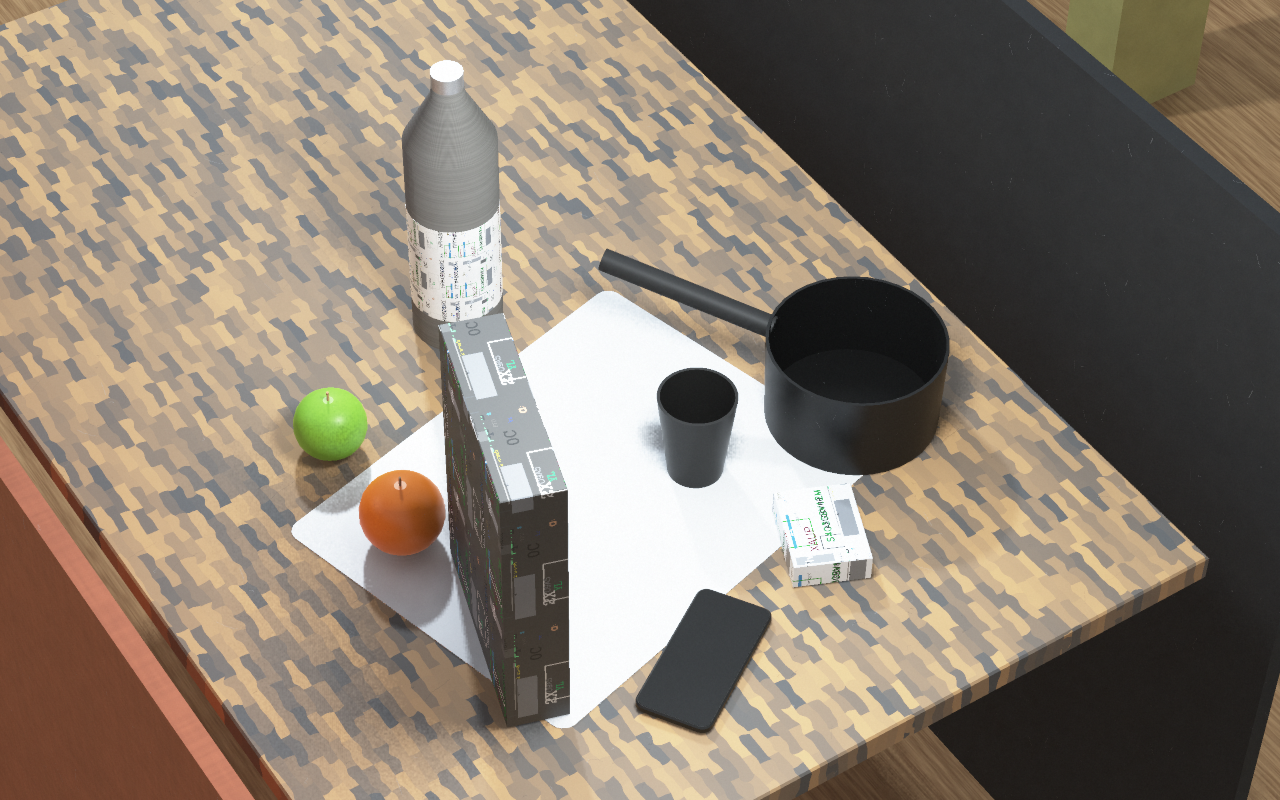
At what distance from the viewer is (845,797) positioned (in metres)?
3.509

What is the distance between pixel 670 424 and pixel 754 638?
213mm

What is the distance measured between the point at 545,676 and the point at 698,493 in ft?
0.990

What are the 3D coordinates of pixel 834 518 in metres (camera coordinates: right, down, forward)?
(0.175, 0.107, 2.686)

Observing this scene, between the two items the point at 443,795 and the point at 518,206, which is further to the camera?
the point at 518,206

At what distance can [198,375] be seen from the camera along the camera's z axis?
2844mm

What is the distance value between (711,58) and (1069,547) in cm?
90.5

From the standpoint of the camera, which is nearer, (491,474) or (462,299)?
(491,474)

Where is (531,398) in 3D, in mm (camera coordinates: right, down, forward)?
(-88, -1, 2427)

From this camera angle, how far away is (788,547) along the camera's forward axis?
2663 mm

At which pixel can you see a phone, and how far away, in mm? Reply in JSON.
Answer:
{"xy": [703, 660], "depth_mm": 2595}

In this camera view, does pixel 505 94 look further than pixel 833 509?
Yes

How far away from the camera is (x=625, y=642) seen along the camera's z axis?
103.10 inches

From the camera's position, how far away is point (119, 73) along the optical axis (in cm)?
315.6

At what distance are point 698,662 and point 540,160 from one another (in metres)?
0.687

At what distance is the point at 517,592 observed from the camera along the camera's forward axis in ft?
7.970

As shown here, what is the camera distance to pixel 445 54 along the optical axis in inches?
125.35

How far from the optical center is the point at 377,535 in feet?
8.686
